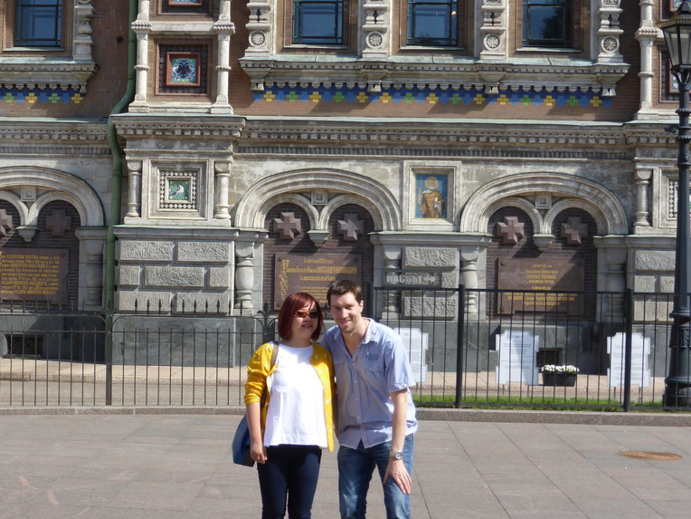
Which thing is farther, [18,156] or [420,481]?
[18,156]

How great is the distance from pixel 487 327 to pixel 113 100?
340 inches

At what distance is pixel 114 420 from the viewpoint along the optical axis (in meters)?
11.6

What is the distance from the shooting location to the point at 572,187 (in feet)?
62.2

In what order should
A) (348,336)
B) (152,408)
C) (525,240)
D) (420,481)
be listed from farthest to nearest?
1. (525,240)
2. (152,408)
3. (420,481)
4. (348,336)

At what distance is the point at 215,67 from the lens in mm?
18620

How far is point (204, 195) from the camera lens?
18.4m

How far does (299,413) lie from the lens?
5194 millimetres

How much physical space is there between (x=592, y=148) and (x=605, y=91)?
1141 mm

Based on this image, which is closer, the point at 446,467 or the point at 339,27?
the point at 446,467

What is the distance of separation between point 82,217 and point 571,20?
34.6 ft

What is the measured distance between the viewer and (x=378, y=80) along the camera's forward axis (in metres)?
18.8

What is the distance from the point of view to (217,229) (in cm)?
1820

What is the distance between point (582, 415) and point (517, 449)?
7.97 ft

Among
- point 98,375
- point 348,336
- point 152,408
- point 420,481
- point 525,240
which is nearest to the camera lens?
point 348,336

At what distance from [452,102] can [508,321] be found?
4426 mm

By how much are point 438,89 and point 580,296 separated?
4877 millimetres

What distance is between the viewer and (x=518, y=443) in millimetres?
10793

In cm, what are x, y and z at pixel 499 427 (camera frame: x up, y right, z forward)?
(-208, 191, 1196)

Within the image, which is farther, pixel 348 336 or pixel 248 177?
pixel 248 177

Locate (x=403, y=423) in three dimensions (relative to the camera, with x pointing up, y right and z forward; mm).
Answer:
(-876, 311, 5143)

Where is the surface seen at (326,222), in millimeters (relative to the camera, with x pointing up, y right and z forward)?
(733, -369, 18965)

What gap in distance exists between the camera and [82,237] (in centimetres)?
1890
